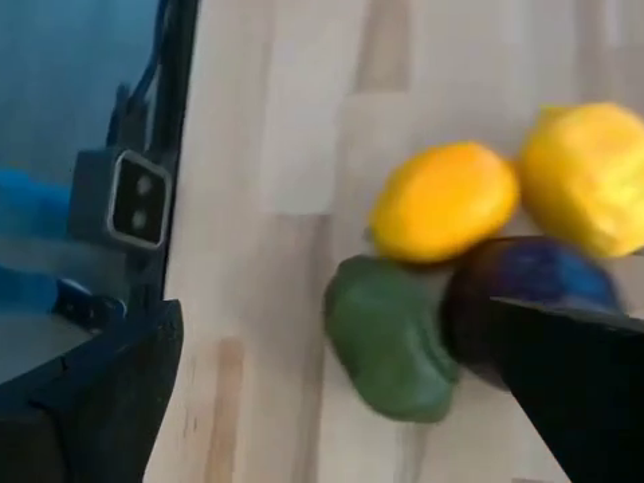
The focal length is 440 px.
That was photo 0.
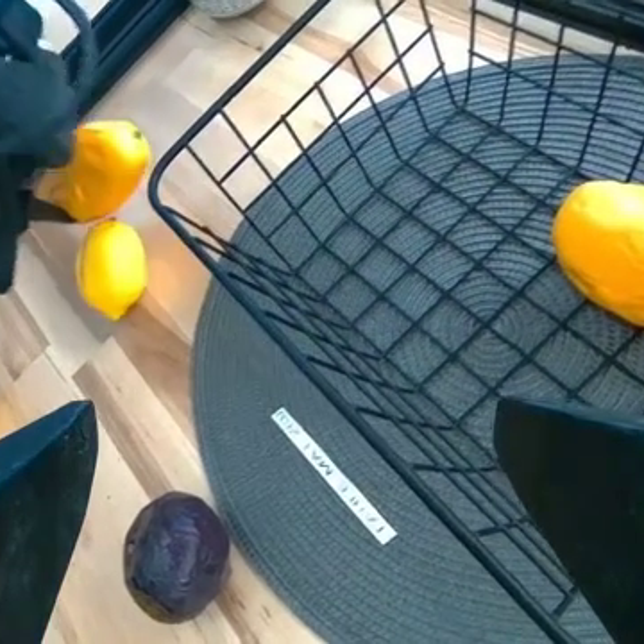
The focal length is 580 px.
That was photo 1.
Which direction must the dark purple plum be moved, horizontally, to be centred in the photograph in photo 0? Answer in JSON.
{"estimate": "left"}
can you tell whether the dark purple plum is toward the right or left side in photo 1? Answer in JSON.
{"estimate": "left"}
